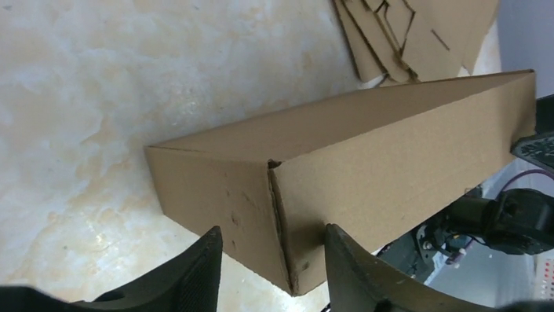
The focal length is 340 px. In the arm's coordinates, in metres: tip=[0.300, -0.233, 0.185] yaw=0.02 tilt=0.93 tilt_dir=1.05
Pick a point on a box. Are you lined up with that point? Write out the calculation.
Box: at (377, 149)
Going straight down, the gripper lands at: (275, 232)
Offset right in the picture: about 0.050 m
Offset up in the picture: about 0.036 m
Picture right, in the arm's axes = (cos(yaw), sin(yaw)) = (cos(0.02), sin(0.02)) = (1.000, 0.020)
Picture up, in the arm's axes = (-sin(yaw), cos(yaw)) = (-0.020, 1.000)
Move = offset right * picture right + offset up * picture up = 0.050 * (1.000, 0.020) + 0.036 * (-0.020, 1.000) = (0.049, 0.037) m
New position = tip + move = (0.300, -0.233) + (0.049, 0.037) = (0.349, -0.196) m
Length of the move = sqrt(0.049^2 + 0.037^2) = 0.061 m
Lined up (within 0.02 m)? 0.061 >= 0.02, so no
